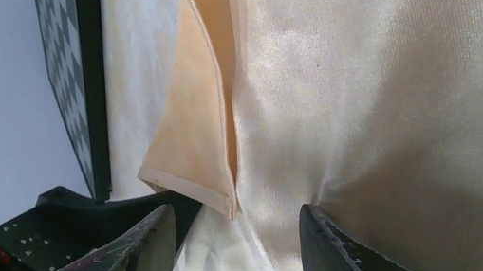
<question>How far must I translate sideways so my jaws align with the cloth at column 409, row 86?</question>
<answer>Right by 4.3 cm</answer>
